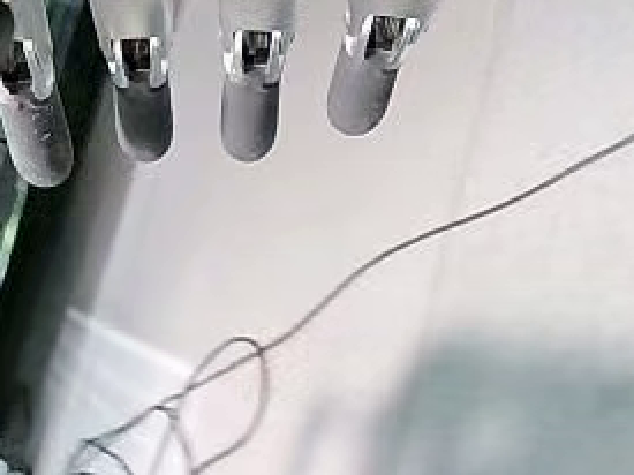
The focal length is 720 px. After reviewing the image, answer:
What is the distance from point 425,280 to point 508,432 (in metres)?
0.210

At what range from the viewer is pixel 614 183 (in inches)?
28.75

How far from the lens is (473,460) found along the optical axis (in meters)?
0.736

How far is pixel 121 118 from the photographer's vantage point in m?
0.183

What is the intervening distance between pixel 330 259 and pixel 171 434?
1.529 ft

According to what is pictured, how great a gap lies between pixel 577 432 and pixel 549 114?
0.322m

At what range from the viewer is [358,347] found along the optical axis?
91.8cm

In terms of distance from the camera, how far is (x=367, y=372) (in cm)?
89.1

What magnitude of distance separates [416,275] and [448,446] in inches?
8.11

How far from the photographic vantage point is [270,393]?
3.394 ft

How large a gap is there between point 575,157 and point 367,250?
28.2 centimetres

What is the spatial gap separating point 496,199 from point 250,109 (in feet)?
2.191

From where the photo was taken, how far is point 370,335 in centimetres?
90.9

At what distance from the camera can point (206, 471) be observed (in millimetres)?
1110

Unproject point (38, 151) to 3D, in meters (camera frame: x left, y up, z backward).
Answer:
(0.066, 0.021, -0.169)

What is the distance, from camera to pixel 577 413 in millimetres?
675

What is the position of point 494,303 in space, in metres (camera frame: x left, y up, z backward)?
(-0.175, -0.068, -0.779)

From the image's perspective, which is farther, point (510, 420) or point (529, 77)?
point (529, 77)

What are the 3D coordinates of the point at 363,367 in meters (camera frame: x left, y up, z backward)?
(-0.055, -0.158, -0.902)
